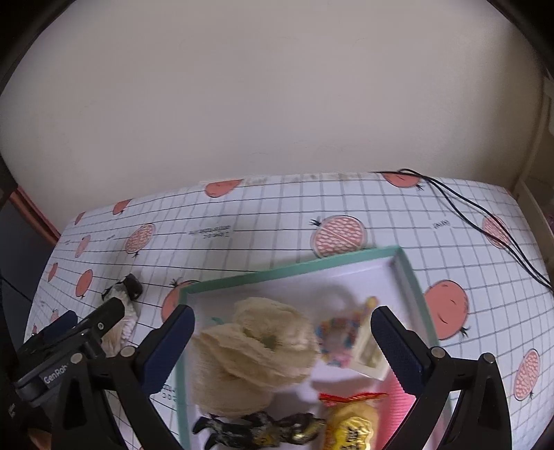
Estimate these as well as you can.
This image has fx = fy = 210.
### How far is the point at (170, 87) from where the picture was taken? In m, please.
0.266

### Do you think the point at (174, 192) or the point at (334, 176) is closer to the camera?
point at (334, 176)

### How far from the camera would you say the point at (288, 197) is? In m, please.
0.297

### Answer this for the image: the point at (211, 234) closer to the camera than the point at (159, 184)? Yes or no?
yes

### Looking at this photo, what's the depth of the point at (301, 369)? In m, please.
0.132

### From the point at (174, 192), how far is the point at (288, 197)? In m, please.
0.233

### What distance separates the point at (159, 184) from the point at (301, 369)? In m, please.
0.485

